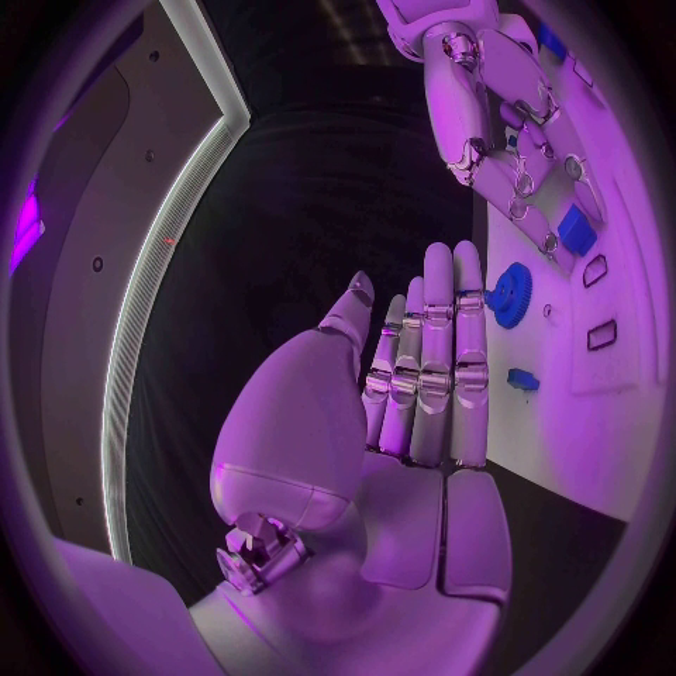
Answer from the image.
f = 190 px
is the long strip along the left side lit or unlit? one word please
lit

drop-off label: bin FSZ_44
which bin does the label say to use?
the label says to use bin FSZ_44.

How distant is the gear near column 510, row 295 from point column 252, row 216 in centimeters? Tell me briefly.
I'd say 100.3 centimetres.

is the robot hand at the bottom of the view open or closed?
the hand is open.

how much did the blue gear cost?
can't tell from the photo

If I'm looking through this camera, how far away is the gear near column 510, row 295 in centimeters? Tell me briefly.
Estimated at 15.5 centimetres.

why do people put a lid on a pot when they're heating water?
a lid keeps the heat in so the water boils faster.

